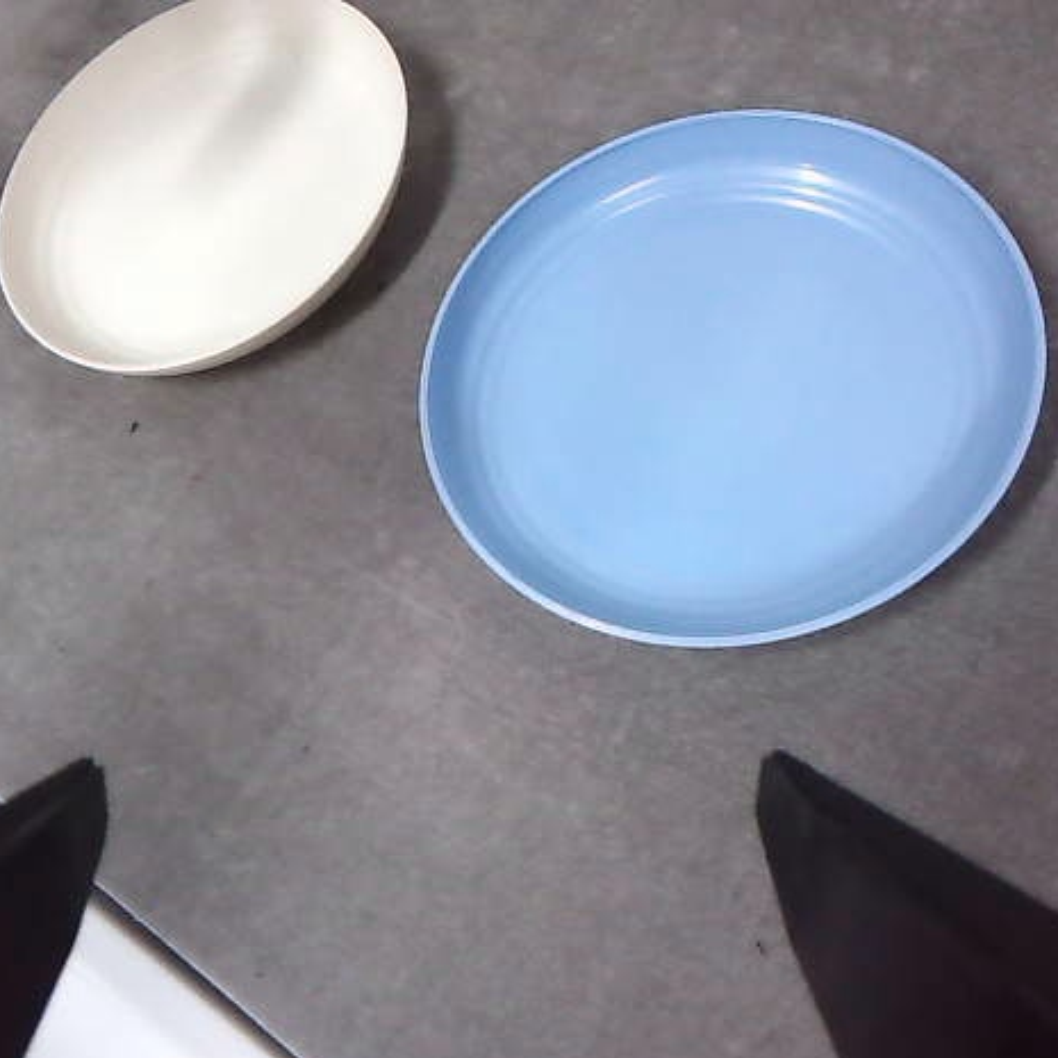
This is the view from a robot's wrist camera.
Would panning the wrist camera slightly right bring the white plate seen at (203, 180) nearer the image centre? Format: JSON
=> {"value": "no"}
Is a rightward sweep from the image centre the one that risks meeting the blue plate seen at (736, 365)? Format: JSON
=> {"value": "yes"}
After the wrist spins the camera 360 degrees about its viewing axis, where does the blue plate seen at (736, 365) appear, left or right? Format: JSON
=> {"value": "right"}
